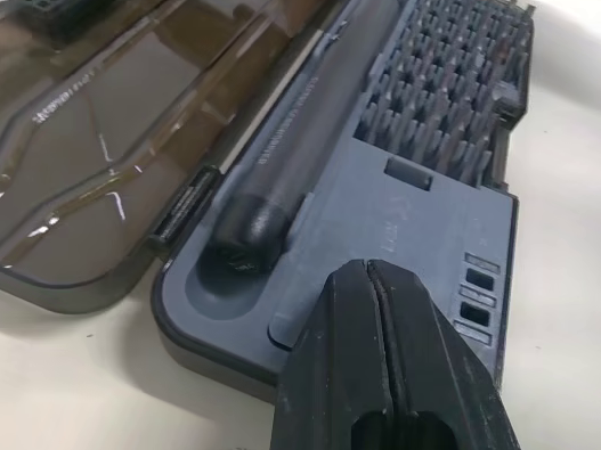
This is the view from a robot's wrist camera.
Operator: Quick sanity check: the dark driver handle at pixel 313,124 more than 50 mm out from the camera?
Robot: yes
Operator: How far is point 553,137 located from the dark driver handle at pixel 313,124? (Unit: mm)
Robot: 109 mm
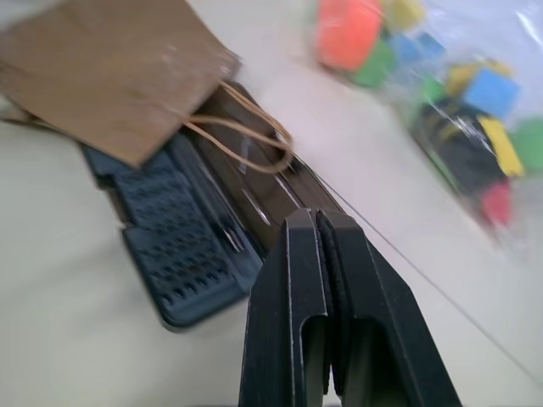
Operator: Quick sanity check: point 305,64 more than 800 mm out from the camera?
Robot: no
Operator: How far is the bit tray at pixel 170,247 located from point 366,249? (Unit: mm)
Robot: 169 mm
